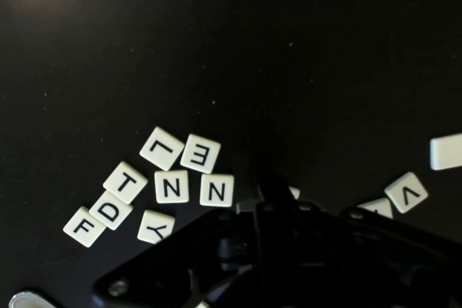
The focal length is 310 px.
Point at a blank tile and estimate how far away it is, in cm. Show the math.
Pixel: (449, 151)
Opposite edges: (447, 135), (451, 168)
Size in the image = √((451 − 447)² + (168 − 135)²) = 33 px
True size ≈ 2.0 cm
Depth = focal length × true size / size in the image = 310 × 2.0 / 33 = 18.8 cm
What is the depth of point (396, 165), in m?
0.180
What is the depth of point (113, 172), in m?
0.177
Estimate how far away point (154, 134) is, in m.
0.171
